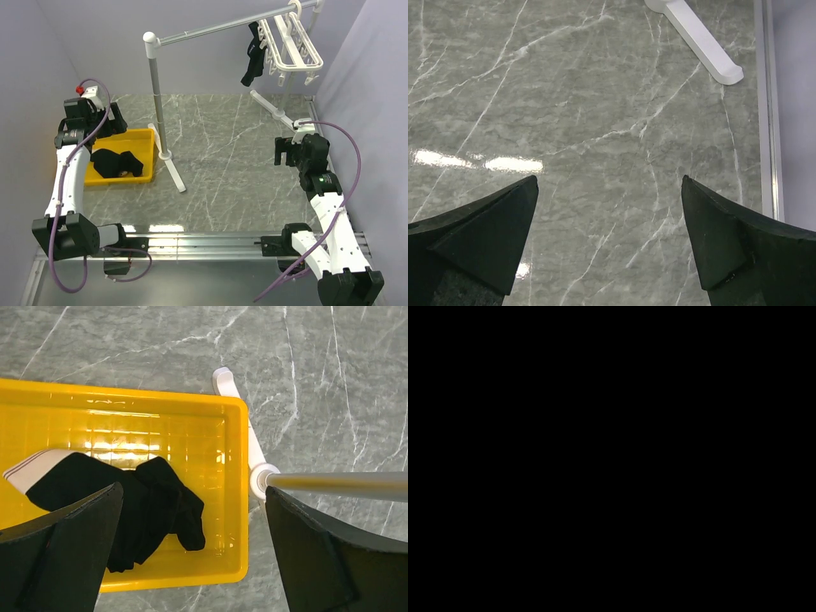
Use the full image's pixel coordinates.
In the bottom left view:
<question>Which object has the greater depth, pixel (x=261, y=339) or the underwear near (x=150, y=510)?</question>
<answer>Pixel (x=261, y=339)</answer>
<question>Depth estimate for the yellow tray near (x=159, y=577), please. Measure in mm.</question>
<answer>307 mm</answer>
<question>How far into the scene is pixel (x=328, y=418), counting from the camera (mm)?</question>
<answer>446 mm</answer>
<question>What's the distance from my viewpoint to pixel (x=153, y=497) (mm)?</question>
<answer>310 mm</answer>
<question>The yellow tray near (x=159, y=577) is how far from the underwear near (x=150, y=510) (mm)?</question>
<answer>84 mm</answer>
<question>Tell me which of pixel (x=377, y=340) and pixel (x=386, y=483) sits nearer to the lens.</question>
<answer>Pixel (x=386, y=483)</answer>
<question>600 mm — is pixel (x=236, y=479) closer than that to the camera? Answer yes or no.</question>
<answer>Yes</answer>
